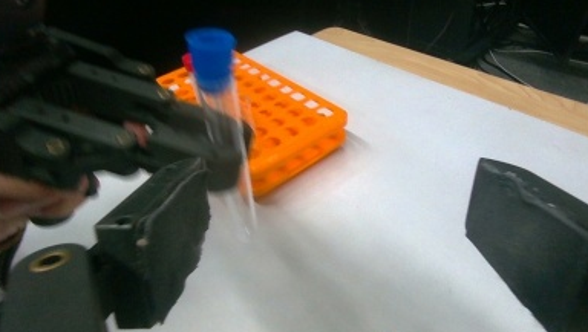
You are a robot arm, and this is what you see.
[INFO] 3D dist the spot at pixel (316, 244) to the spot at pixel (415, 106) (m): 0.23
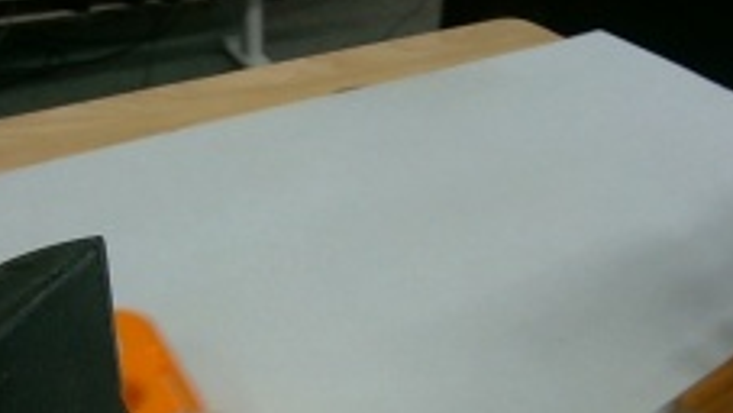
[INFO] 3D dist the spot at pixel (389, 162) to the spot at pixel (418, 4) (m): 2.17
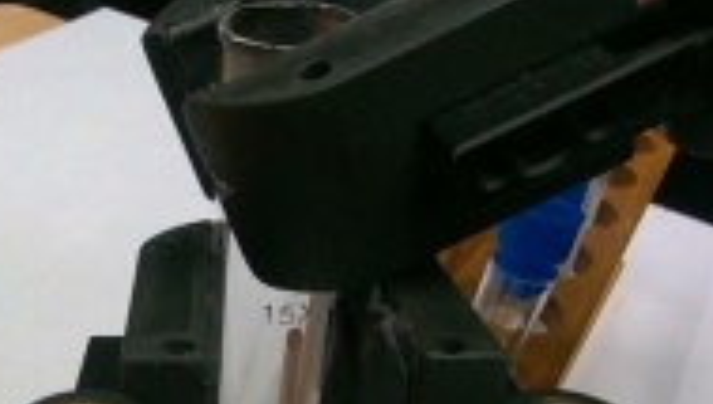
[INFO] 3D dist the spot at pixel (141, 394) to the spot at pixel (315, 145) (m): 0.03
